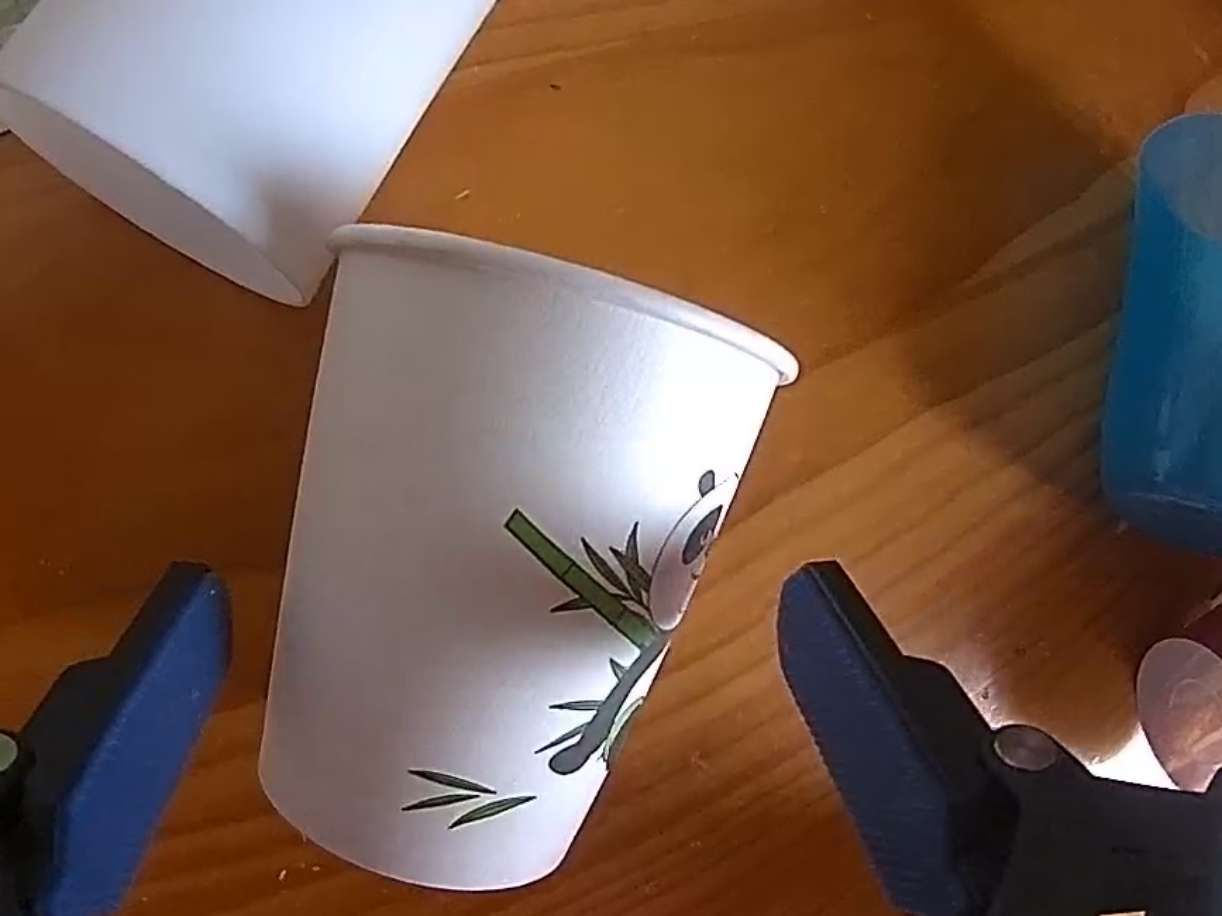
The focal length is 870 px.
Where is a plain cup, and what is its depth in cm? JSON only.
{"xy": [271, 11], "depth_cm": 11.3}
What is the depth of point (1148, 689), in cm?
17.4
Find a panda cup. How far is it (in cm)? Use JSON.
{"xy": [517, 561], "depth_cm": 9.8}
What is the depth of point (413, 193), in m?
0.167
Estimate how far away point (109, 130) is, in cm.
10.3
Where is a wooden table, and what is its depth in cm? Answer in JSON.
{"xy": [849, 82], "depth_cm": 18.9}
